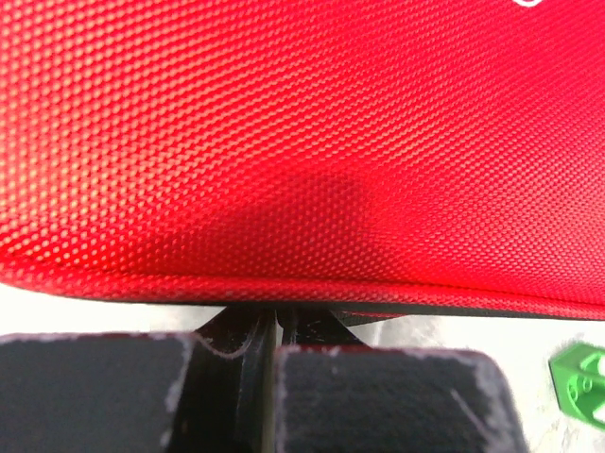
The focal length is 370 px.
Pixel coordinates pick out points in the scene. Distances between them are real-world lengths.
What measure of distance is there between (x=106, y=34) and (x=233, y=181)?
0.04 m

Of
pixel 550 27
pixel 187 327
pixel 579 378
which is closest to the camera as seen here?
pixel 550 27

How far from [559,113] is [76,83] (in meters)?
0.12

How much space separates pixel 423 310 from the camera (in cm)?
9.3

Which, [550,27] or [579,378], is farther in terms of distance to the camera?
[579,378]

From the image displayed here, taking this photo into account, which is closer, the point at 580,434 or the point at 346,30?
the point at 346,30

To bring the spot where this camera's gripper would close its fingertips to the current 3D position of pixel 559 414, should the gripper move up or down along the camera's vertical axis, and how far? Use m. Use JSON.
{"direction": "down", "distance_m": 0.107}

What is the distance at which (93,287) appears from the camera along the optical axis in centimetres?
7.5

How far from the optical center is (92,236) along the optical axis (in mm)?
76

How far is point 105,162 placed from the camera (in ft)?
0.25

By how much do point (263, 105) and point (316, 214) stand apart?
2.7cm

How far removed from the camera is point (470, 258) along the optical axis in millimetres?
94

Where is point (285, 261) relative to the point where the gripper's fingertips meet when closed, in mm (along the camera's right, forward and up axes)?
(2, -64, 10)

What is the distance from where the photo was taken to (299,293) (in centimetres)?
8.4

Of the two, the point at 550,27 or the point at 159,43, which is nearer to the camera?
the point at 159,43

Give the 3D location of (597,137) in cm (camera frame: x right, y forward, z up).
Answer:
(8.2, 10.1, 2.5)

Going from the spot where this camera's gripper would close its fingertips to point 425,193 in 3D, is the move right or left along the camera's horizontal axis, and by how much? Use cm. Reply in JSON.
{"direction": "right", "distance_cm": 3.6}

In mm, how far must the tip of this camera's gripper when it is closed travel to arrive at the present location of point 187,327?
50

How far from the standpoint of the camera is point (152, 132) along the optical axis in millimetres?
77

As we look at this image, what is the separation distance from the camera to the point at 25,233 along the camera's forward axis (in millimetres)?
73

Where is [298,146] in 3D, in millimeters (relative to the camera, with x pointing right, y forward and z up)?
(-1, 84, 19)

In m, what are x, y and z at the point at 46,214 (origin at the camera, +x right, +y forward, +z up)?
(-0.051, 0.074, 0.003)

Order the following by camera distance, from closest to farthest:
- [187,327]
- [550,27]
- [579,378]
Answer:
[550,27], [187,327], [579,378]

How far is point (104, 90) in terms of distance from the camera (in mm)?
75

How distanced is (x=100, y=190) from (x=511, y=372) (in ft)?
0.83

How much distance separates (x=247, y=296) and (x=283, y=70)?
5.1cm

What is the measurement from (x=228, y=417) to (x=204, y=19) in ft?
0.26
